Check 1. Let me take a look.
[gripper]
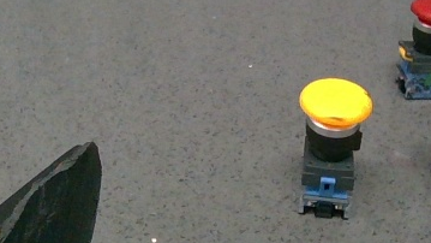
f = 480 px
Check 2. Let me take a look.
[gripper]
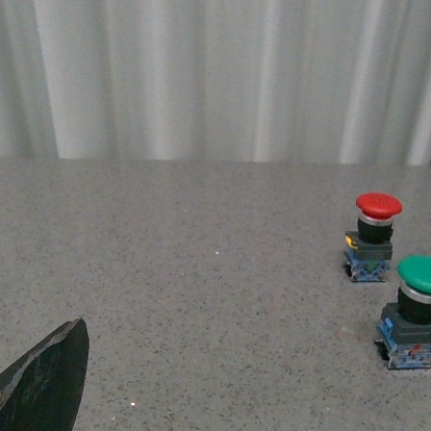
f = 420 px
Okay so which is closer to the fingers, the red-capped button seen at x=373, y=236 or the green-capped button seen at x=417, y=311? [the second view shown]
The green-capped button.

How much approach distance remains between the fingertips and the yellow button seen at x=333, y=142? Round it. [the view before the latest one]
0.12 m.

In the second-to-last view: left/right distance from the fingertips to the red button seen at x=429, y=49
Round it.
Right 0.13 m.

